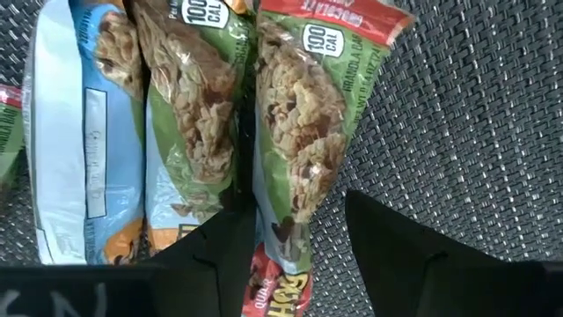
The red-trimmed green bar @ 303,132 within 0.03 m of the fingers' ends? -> no
